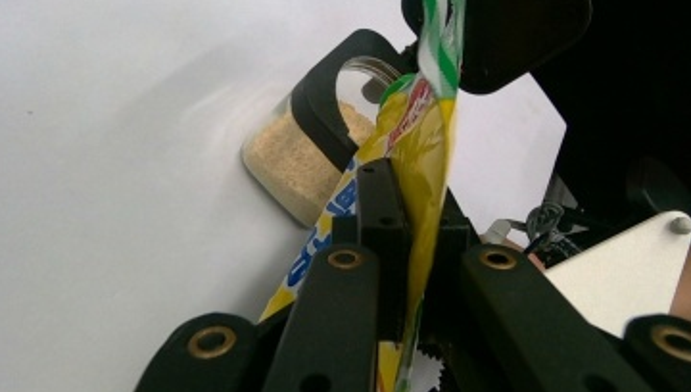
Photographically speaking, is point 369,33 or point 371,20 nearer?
point 369,33

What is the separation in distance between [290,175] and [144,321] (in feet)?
0.322

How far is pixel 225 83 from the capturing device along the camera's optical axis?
9.88 inches

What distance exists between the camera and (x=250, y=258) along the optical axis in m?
0.231

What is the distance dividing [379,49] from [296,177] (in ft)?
0.262

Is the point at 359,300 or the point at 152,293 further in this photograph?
the point at 152,293

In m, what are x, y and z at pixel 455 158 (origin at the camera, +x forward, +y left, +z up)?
(0.356, -0.095, 0.032)

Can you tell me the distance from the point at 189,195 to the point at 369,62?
0.117 m

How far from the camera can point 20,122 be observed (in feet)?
0.614

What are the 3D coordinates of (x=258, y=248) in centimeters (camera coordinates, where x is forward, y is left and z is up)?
(23.5, 4.9, -2.9)

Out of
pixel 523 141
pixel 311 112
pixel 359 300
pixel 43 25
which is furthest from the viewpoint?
pixel 523 141

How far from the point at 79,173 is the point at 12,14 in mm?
83

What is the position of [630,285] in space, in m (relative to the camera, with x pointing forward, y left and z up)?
(0.129, -0.090, -0.028)

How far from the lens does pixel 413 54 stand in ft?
0.746

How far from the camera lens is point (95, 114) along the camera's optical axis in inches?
8.09

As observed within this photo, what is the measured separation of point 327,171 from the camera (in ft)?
0.729

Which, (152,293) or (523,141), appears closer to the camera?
(152,293)

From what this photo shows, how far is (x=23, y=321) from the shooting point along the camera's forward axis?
17.0 centimetres

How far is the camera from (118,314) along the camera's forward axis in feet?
0.620

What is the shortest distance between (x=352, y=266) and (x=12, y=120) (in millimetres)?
193

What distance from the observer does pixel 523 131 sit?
0.430m

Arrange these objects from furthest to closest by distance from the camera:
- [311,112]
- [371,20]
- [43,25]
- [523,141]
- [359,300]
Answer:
[523,141]
[371,20]
[43,25]
[311,112]
[359,300]

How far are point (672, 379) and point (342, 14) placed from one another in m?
0.323
